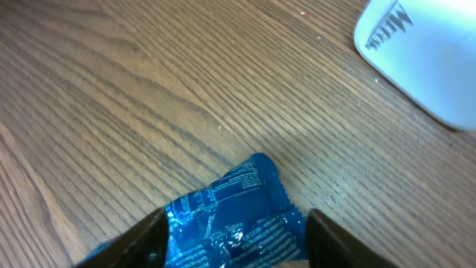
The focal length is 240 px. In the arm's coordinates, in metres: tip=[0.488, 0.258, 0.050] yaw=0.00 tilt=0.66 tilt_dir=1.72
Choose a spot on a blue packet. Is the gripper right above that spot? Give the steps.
Blue packet: at (236, 224)
Going straight down, the gripper lands at: (243, 213)
Error right in the picture ~ -0.003 m
Error up in the picture ~ -0.006 m
Picture right, in the arm's axes = (cos(yaw), sin(yaw)) = (cos(0.00), sin(0.00)) = (1.000, 0.000)
Picture up, in the arm's axes = (-sin(yaw), cos(yaw)) = (0.000, 1.000)
Move = error right * picture right + error up * picture up = -0.003 * (1.000, 0.000) + (-0.006) * (0.000, 1.000) = (-0.003, -0.006) m
New position = tip + move = (0.488, 0.258) + (-0.003, -0.006) = (0.485, 0.252) m
Distance to move = sqrt((-0.003)**2 + (-0.006)**2) = 0.007 m
Lined up (within 0.02 m)? 0.007 < 0.02, so yes
